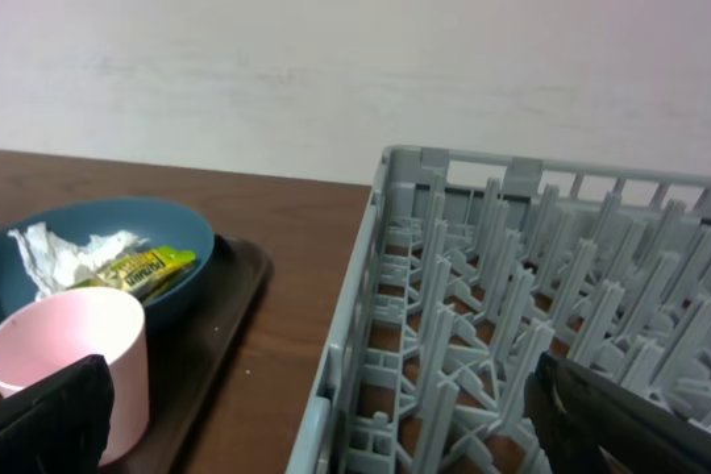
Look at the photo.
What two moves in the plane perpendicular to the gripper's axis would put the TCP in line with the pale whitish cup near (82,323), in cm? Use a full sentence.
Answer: It's 13.7 cm to the left and 8.0 cm down in the gripper's frame.
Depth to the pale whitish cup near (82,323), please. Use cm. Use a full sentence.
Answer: The pale whitish cup near (82,323) is at a depth of 25.1 cm.
